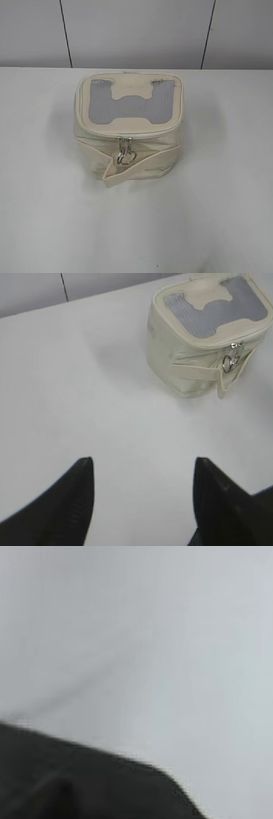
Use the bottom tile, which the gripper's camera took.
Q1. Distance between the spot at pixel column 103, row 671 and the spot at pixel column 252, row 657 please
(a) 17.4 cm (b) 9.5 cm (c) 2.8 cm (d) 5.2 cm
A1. b

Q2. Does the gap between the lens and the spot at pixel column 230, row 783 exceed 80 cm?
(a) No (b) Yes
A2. a

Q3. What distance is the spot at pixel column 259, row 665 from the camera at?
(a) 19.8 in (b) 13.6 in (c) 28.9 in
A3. b

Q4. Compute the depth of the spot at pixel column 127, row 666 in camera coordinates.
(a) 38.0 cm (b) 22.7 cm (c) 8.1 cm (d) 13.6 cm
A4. a

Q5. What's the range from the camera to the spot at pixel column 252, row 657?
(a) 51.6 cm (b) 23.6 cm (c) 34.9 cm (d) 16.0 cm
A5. c

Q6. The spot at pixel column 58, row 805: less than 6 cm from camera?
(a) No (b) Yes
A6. a

